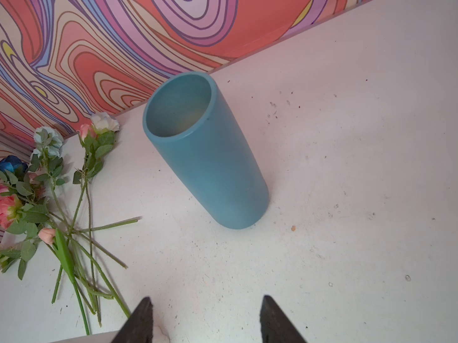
distance from fingertips to the empty blue vase at (207,156)?
=> about 118 mm
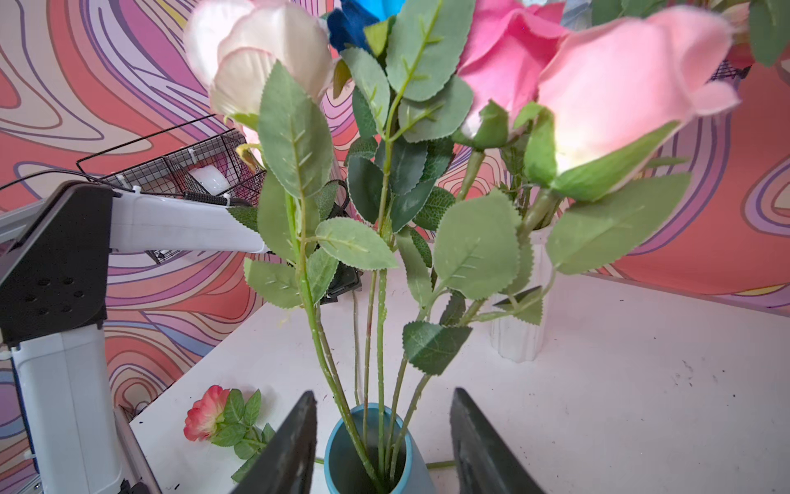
distance from fingertips to the white vase at (517,338)?
=> about 425 mm
